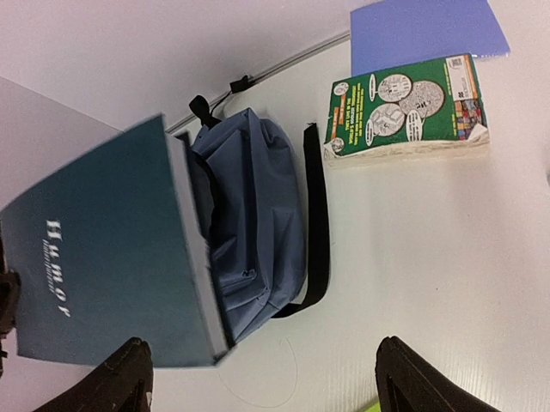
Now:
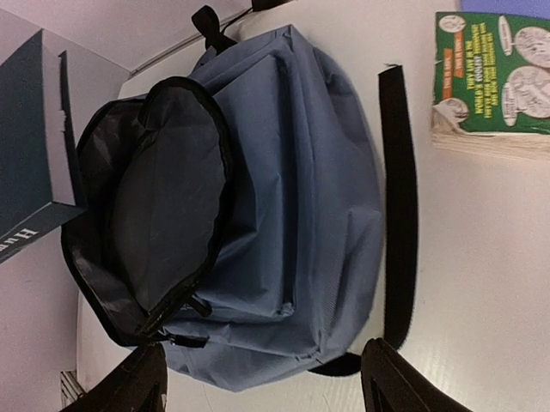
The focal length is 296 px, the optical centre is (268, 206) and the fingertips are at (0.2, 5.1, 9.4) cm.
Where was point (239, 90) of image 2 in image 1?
[221, 154]
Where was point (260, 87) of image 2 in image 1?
[232, 151]
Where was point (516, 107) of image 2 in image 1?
[373, 133]
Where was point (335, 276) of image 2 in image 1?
[270, 245]
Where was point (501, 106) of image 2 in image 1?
[364, 135]
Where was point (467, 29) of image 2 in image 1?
[349, 90]
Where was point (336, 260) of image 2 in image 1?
[269, 236]
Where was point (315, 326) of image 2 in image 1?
[264, 275]
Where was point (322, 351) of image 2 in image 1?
[270, 290]
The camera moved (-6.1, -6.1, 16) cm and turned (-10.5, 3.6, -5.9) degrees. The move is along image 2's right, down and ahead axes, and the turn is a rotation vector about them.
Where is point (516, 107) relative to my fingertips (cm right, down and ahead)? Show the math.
Match in image 1: (373, 133)
Lens distortion: too large to triangulate
Estimated depth ~ 14.9 cm
Right of the camera ~ 17.3 cm
Down from the camera ~ -6.9 cm
From the fingertips = (right, down, depth) - fingertips = (17.3, -6.9, 14.9) - (0.2, 5.1, 9.4) = (17.1, -12.0, 5.5) cm
Between the fingers? no
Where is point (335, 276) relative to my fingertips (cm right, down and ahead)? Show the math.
Match in image 1: (270, 245)
Lens distortion: small
Corrected for the turn = (270, 245) rotated by (10.5, -3.6, 5.9) degrees = (250, 190)
Parallax in y = 190 - 276 = -86 px
Pixels from centre = 190 - 206 = -16 px
Depth = (focal length * move down - pixels from centre * move ahead) / parallax = (296 * (-6.1) - (-16) * 16) / (-86) = (-1805.6 - (-256)) / (-86) = -1549.6 / (-86) = 18.0 cm
Right of the camera ~ 4.2 cm
Down from the camera ~ 4.4 cm
From the fingertips = (right, down, depth) - fingertips = (4.2, 4.4, 18.0) - (0.2, 5.1, 9.4) = (4.0, -0.7, 8.6) cm
Between the fingers? no
